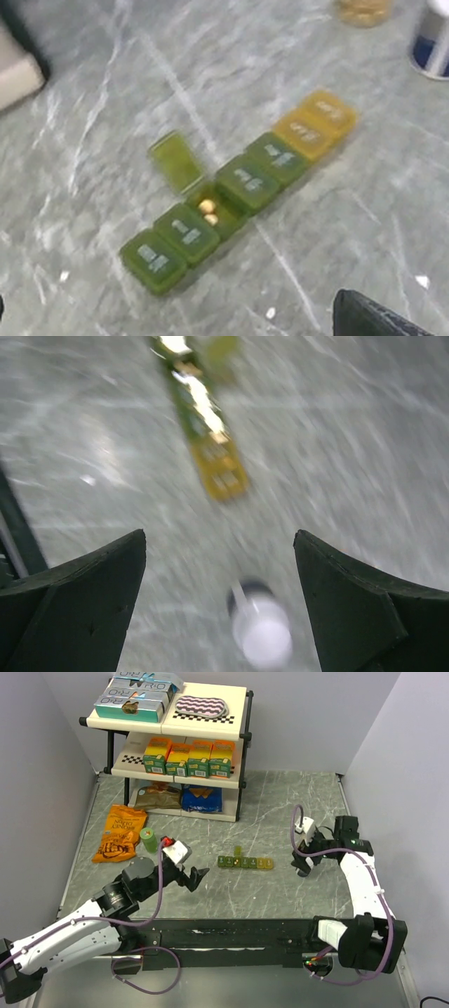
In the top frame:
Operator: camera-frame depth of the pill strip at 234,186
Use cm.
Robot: 40.4 cm
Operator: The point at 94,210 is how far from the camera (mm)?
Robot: 419 mm
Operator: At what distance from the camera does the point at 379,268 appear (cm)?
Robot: 39.8 cm
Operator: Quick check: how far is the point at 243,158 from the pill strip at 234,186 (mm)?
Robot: 24 mm
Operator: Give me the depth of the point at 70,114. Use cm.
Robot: 47.1 cm
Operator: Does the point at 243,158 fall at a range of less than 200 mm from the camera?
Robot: nope
